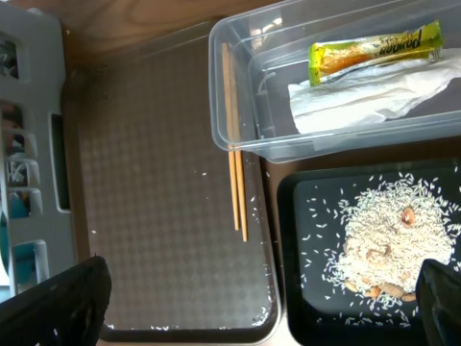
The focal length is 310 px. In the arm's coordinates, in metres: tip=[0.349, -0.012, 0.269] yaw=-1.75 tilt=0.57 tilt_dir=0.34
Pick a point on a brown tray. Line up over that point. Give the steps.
Brown tray: at (195, 292)
Where the gripper would land: (333, 216)
Gap right in the picture ≈ -0.176 m
Gap up in the picture ≈ -0.104 m
Picture right, in the arm's axes = (cos(yaw), sin(yaw)) = (cos(-1.75), sin(-1.75)) = (-0.178, -0.984)
Picture up, in the arm's axes = (-sin(yaw), cos(yaw)) = (0.984, -0.178)
Move = gap right × picture right + gap up × picture up = -0.176 × (-0.178, -0.984) + (-0.104) × (0.984, -0.178) = (-0.071, 0.192) m
New position = tip + move = (0.349, -0.012) + (-0.071, 0.192) = (0.278, 0.180) m
Distance to move = √((-0.071)² + 0.192²) = 0.205 m
Lined up to begin with (within 0.02 m)? 0.205 ≥ 0.02, so no
